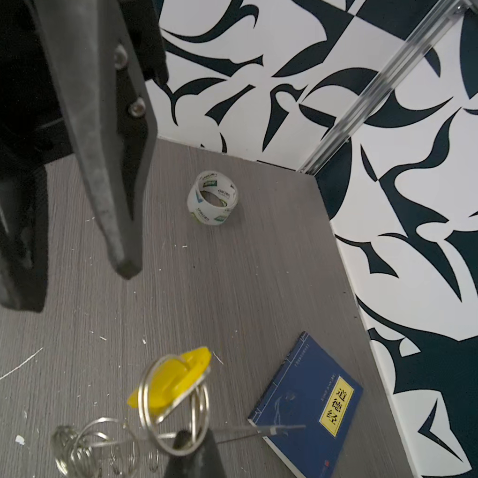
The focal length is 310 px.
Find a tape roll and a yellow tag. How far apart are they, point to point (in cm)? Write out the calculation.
Tape roll: at (219, 188), depth ≈ 61.8 cm
Yellow tag: at (334, 410), depth ≈ 49.5 cm
Offset across the image ≈ 39.6 cm
Depth offset = 61.8 - 49.5 = 12.3 cm
Straight-line distance = sqrt(offset across the image^2 + depth offset^2) = sqrt(39.6^2 + 12.3^2) = 41.5 cm
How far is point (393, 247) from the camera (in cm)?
62.7
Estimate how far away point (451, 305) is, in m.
0.526
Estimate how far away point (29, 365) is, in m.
0.388
